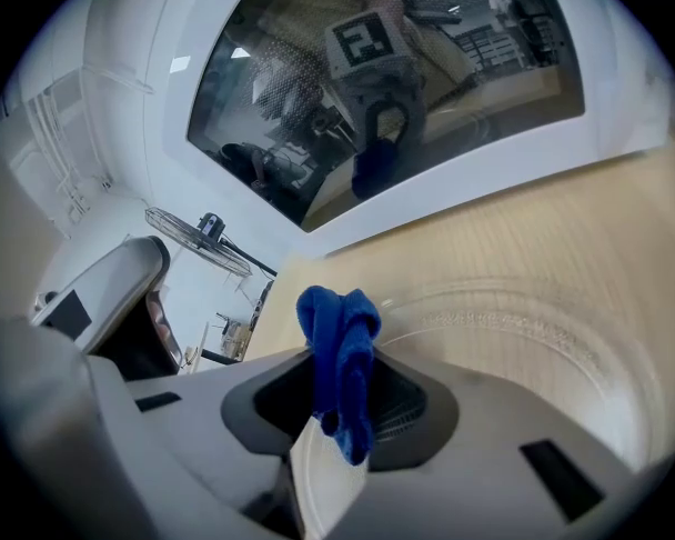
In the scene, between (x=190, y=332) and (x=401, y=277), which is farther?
(x=190, y=332)

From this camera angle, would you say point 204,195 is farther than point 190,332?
No

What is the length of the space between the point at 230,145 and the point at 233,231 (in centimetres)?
202.1

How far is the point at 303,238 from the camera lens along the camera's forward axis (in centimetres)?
20.4

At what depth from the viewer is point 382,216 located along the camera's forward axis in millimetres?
148

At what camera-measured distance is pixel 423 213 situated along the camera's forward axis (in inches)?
5.20

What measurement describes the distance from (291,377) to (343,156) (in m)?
0.14

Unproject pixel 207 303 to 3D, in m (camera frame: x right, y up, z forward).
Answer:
(-1.839, -0.476, 2.014)

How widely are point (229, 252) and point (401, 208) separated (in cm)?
129.2

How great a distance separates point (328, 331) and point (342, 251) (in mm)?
149

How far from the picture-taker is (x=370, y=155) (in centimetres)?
10.5

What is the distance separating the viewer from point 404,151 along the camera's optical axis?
0.315 ft

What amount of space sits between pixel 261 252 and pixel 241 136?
2.10 metres

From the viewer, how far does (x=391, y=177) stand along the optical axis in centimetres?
11.5

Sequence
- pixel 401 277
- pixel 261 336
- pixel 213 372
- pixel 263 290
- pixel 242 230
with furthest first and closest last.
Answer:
pixel 263 290 → pixel 242 230 → pixel 261 336 → pixel 401 277 → pixel 213 372

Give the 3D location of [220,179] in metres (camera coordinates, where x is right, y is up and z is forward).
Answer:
(-0.124, 0.095, 0.145)

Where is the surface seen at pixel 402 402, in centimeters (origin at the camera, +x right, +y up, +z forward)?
(3.1, -6.4, 6.5)

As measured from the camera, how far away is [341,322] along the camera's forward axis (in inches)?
3.99

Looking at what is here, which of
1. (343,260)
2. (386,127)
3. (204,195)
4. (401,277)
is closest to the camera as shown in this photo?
(386,127)

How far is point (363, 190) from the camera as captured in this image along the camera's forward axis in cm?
13.2

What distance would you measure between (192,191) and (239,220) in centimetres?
57.5

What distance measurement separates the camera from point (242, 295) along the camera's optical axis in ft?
7.55

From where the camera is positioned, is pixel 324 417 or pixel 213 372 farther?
pixel 324 417
